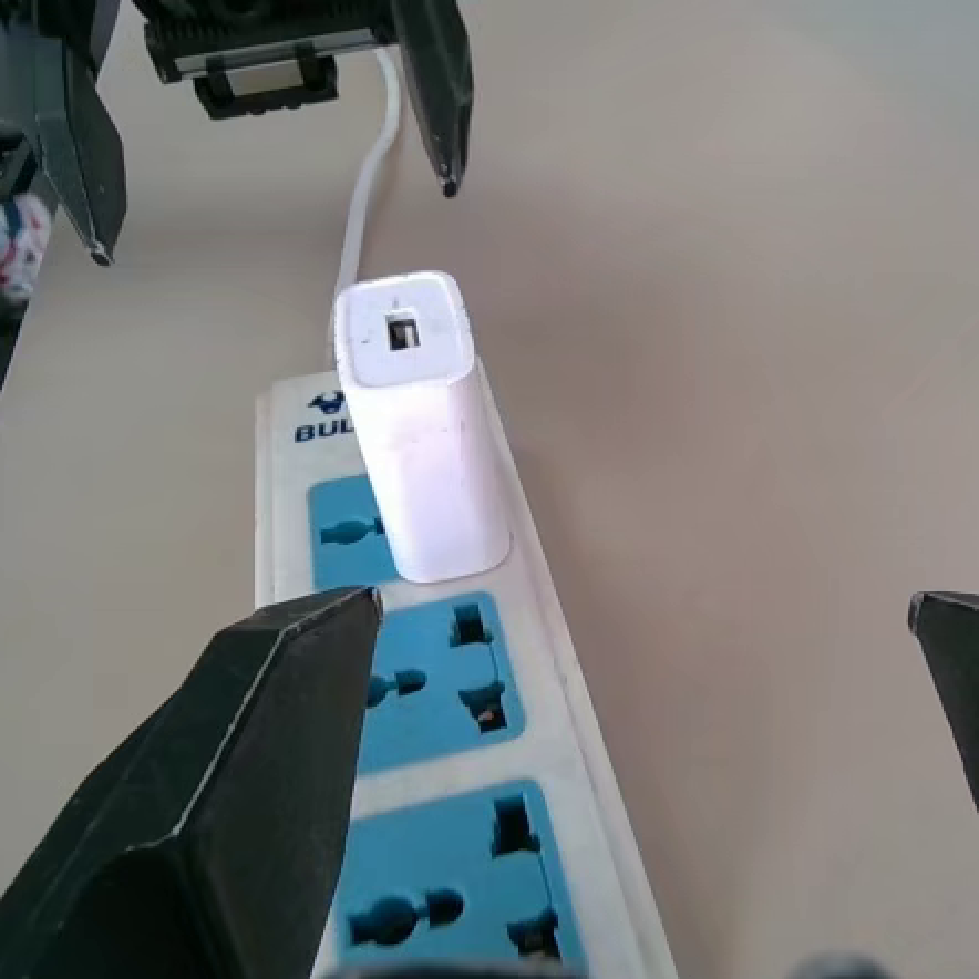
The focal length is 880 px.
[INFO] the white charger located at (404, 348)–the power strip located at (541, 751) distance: 7.4 centimeters.
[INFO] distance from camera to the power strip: 14.9 centimeters.
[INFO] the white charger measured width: 2.3 centimeters.
